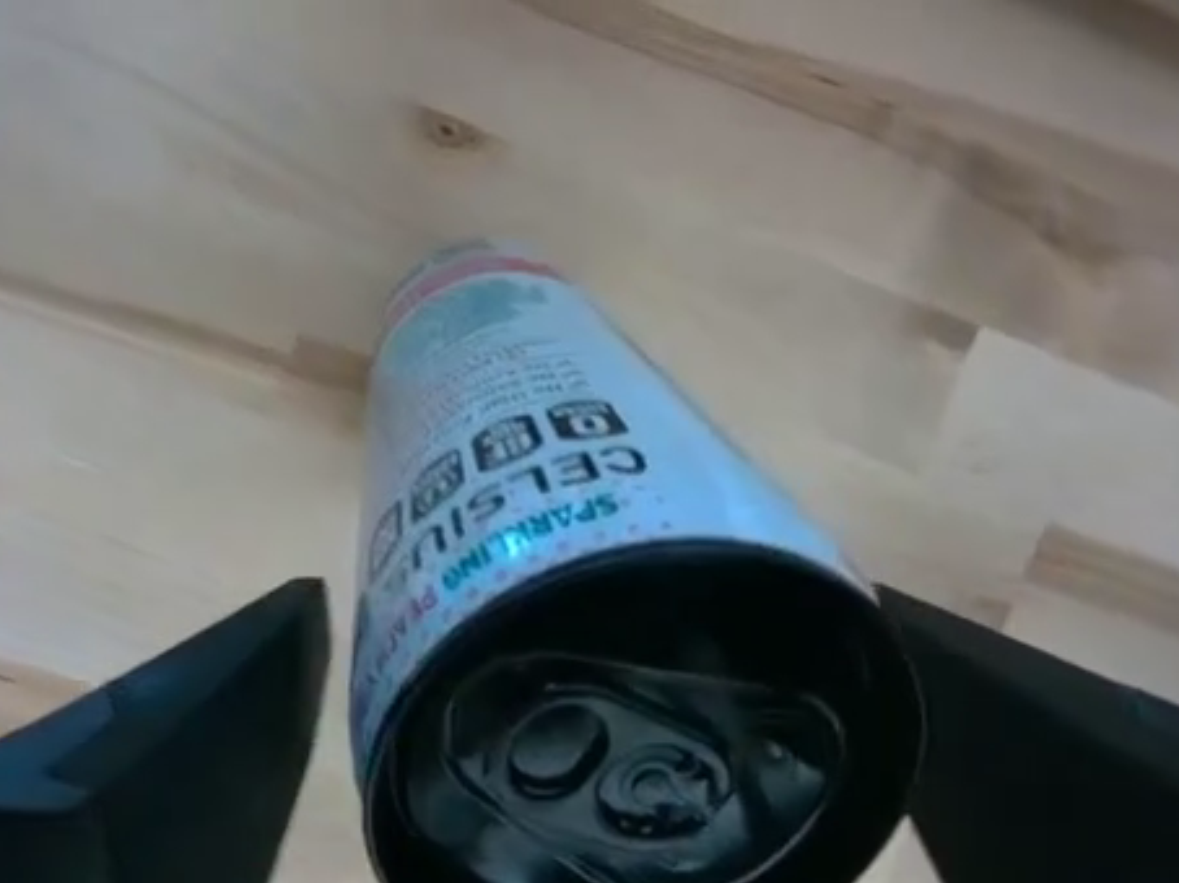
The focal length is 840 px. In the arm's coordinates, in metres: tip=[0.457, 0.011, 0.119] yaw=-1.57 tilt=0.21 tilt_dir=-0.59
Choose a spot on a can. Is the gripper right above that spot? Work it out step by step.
Can: pixel (637, 705)
Going straight down, the gripper lands at: (591, 617)
Gap right in the image ≈ 0.000 m
Gap up in the image ≈ -0.002 m
Image right, in the arm's axes = (cos(yaw), sin(yaw)) = (cos(-1.57), sin(-1.57)) = (0.001, -1.000)
Image up, in the arm's axes = (-sin(yaw), cos(yaw)) = (1.000, 0.001)
Move = gap right * image right + gap up * image up = 0.000 * (0.001, -1.000) + (-0.002) * (1.000, 0.001) = (-0.002, 0.000) m
Target = tip + move = (0.457, 0.011) + (-0.002, 0.000) = (0.455, 0.011) m
Length of the move = sqrt((-0.002)^2 + 0.000^2) = 0.002 m
Lined up (within 0.02 m)? 0.002 < 0.02, so yes
